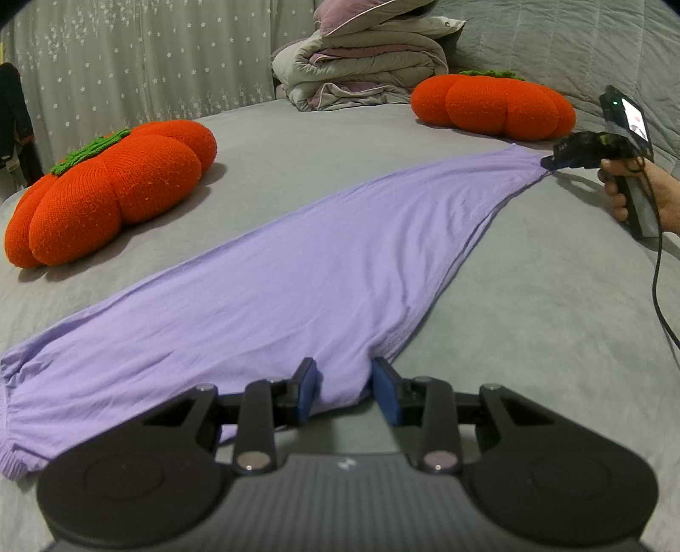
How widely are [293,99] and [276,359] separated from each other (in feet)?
3.264

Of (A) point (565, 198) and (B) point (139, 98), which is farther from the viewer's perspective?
(B) point (139, 98)

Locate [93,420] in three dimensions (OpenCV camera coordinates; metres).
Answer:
(-0.151, 0.076, 0.130)

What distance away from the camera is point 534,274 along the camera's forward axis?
221 mm

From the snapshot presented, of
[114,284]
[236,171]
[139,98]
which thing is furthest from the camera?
[139,98]

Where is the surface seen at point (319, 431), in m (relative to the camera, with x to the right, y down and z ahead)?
(-0.013, 0.066, 0.139)

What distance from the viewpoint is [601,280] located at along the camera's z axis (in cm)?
21.1

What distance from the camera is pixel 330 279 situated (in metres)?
0.218

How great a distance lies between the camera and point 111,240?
0.299m

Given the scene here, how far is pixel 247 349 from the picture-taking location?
171mm

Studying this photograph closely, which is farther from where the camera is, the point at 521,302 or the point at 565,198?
the point at 565,198

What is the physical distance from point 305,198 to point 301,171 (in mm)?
93

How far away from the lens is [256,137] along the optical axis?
1.976 feet

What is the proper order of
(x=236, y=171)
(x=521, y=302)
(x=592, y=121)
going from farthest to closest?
(x=592, y=121)
(x=236, y=171)
(x=521, y=302)

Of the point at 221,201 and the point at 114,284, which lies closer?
the point at 114,284

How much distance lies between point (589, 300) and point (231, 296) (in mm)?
269

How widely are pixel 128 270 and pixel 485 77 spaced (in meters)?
0.682

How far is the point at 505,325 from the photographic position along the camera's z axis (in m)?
0.184

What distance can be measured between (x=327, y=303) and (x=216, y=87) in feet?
7.461

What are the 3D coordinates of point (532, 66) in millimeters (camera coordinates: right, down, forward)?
(533, -648, 618)

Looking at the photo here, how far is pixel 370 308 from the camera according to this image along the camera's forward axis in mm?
194

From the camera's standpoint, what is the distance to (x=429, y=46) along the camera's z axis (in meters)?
0.776

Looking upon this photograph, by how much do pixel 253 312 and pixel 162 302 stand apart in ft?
0.249
